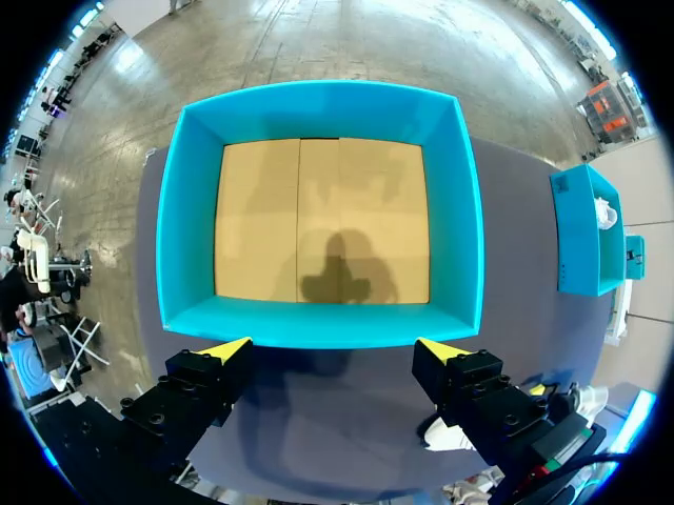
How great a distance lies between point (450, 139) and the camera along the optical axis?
238 mm

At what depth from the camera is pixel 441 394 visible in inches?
2.92

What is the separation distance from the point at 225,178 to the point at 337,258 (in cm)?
23.8

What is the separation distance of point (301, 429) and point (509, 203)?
0.621 m

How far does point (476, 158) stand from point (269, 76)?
146.0 cm

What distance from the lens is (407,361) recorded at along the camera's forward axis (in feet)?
1.127

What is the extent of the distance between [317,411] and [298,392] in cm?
5.6

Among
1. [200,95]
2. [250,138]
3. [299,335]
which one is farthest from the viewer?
[200,95]

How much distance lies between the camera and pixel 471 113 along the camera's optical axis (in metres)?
1.070

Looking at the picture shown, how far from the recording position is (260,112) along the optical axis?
25.5 cm

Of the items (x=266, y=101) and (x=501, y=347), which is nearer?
(x=266, y=101)

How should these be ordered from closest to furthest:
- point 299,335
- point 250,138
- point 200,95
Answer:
1. point 299,335
2. point 250,138
3. point 200,95

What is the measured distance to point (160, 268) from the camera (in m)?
0.202

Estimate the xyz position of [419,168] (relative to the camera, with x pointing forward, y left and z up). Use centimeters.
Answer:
(33.9, -14.4, 15.2)

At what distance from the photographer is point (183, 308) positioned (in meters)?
0.243

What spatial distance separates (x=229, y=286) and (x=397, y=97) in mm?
378

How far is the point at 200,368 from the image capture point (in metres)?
0.061

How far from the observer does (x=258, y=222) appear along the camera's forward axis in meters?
0.338

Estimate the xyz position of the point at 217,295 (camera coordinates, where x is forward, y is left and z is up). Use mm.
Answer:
(338, 200, -64)

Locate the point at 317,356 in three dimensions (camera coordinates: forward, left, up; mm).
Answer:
(342, 29, -163)

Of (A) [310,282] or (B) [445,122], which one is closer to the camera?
(B) [445,122]

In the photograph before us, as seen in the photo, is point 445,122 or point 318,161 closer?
point 445,122

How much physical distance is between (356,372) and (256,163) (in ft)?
1.293
